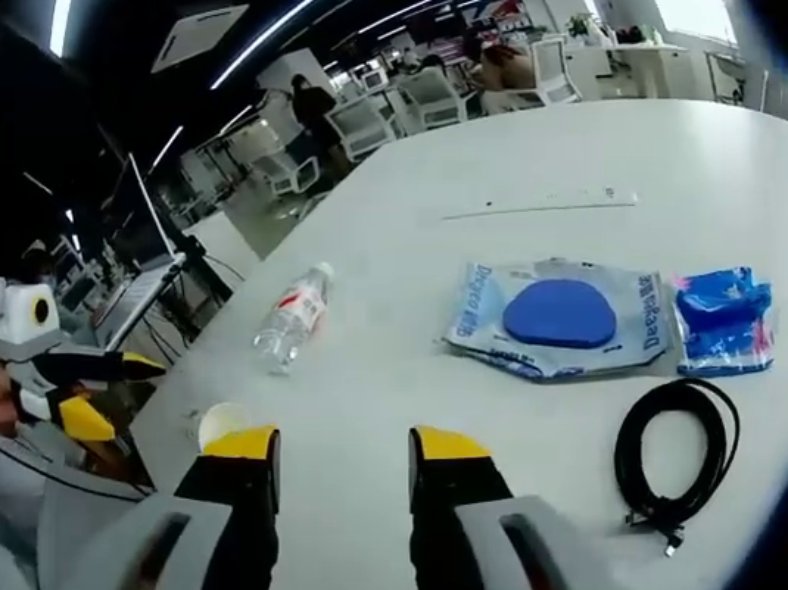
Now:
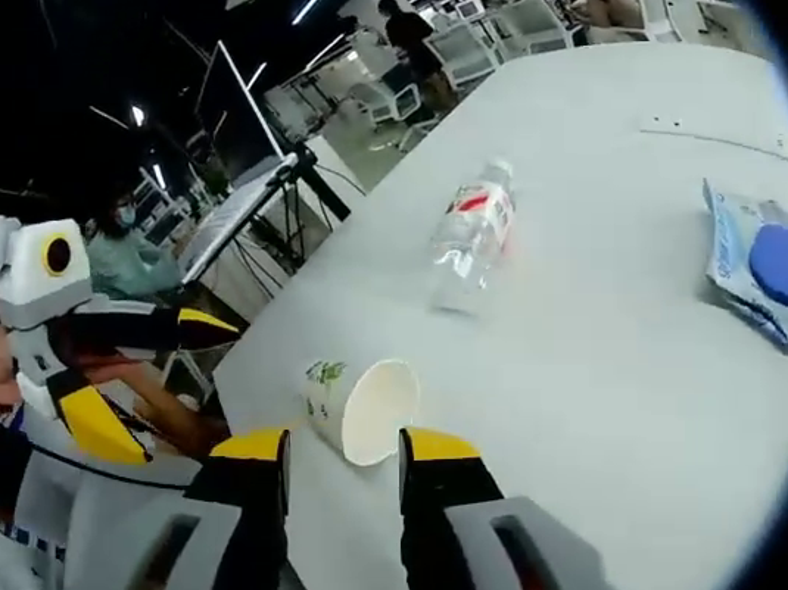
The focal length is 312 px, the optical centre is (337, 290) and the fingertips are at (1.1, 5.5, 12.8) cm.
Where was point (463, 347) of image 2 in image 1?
[280, 398]
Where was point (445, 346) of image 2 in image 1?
[270, 398]
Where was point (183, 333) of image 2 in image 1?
[126, 370]
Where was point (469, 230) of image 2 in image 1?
[281, 321]
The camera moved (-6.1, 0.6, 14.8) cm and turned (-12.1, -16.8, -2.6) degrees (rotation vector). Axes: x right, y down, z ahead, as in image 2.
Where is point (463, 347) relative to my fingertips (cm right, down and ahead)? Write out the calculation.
Match in image 1: (280, 398)
Lens distortion: too large to triangulate
Depth ≈ 22.2 cm
Right of the camera ≈ 9.6 cm
Down from the camera ≈ 4.4 cm
Offset = (right, down, depth) - fingertips = (9.6, 4.4, 22.2) - (1.1, 5.5, 12.8) = (8.5, -1.1, 9.4) cm
Is that point where the fingertips would close? no
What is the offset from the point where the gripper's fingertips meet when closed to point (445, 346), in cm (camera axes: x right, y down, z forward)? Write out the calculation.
Match in image 1: (270, 398)
Lens distortion: too large to triangulate
Depth ≈ 23.5 cm
Right of the camera ≈ 8.6 cm
Down from the camera ≈ 4.5 cm
Offset = (right, down, depth) - fingertips = (8.6, 4.5, 23.5) - (1.1, 5.5, 12.8) = (7.5, -1.0, 10.7) cm
Is that point where the fingertips would close? no
